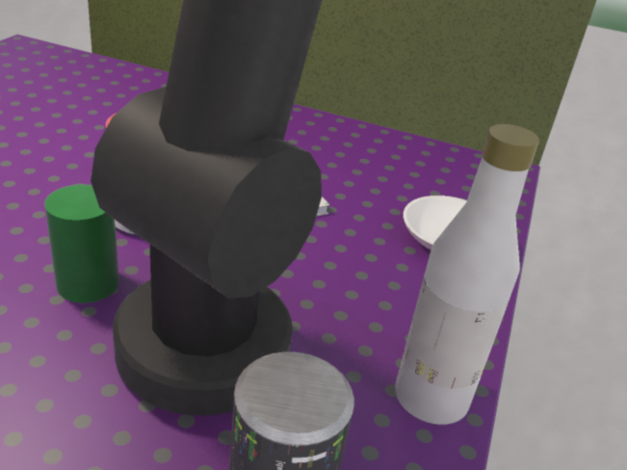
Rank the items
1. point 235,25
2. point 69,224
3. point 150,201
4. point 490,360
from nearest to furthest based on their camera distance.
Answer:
1. point 235,25
2. point 150,201
3. point 69,224
4. point 490,360

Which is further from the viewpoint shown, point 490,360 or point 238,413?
point 490,360

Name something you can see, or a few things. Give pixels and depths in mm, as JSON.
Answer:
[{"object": "cylinder", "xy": [82, 245], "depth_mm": 542}, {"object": "bottle", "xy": [467, 285], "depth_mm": 437}]

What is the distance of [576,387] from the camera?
5.681 ft

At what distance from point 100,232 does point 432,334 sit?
281 mm

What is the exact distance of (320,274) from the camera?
65.0 centimetres

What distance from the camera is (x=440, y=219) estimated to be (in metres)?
0.75

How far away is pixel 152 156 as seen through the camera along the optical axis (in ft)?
1.37

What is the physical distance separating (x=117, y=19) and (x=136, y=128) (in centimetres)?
92.8

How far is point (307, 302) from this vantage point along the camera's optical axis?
612 millimetres

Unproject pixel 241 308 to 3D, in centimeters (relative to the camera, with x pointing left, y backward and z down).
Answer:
(5.3, -48.5, 5.4)

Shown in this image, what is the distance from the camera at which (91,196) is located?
557mm

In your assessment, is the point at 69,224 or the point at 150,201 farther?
the point at 69,224

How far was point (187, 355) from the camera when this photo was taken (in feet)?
1.61

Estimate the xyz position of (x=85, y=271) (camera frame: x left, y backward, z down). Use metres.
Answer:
(0.194, -0.558, 0.031)

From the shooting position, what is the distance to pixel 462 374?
1.582 ft

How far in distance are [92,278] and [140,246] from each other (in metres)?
0.09

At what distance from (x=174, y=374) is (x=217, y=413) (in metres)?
0.04
